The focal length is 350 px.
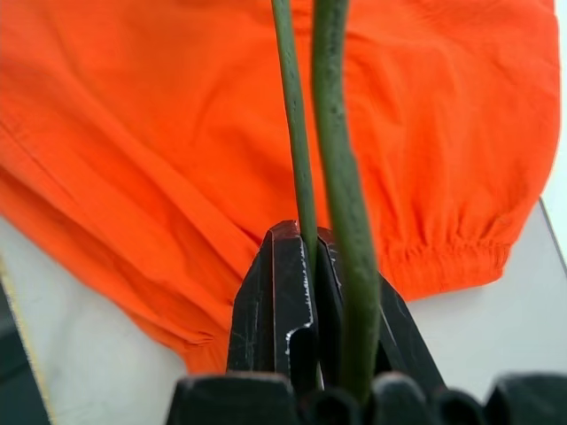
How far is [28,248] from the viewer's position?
182 mm

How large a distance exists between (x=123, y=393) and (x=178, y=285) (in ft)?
0.235

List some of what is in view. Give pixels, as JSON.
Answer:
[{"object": "wire", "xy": [337, 132]}]

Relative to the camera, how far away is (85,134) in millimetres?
185

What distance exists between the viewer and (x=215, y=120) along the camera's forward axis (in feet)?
0.675

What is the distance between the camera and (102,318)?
0.626 feet

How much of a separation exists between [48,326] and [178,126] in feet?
0.423

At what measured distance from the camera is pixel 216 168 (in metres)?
0.202

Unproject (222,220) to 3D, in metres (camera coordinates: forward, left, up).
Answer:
(0.188, 0.030, -0.005)

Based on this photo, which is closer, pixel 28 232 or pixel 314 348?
pixel 314 348

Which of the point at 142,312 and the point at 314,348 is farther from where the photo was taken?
the point at 142,312

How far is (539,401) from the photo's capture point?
44mm

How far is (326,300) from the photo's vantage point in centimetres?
6.7

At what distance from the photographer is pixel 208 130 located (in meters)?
0.204

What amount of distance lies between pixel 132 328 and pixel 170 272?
45 mm

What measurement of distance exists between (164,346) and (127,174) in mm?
98

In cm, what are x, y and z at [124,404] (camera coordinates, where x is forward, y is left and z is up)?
(19.0, 8.5, -10.6)
